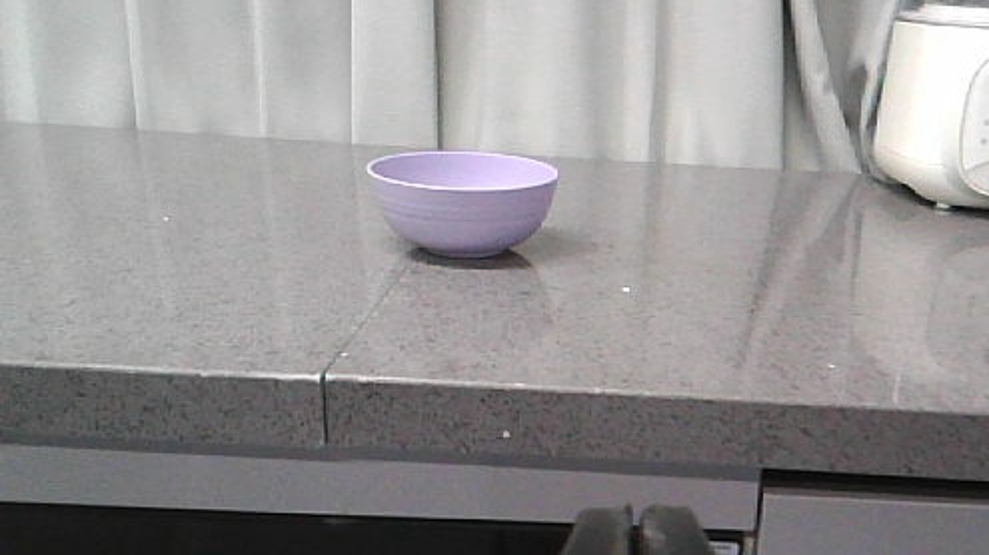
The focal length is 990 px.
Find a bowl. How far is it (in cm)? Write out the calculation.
Location: (460, 204)
Opposite edges: (380, 203), (550, 203)
Size in the image = 550 − 380 = 170 px
True size ≈ 11.4 cm
Depth = focal length × true size / size in the image = 990 × 11.4 / 170 = 66.4 cm
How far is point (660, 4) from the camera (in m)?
1.06
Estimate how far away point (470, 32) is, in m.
1.07
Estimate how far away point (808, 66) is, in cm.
106.6
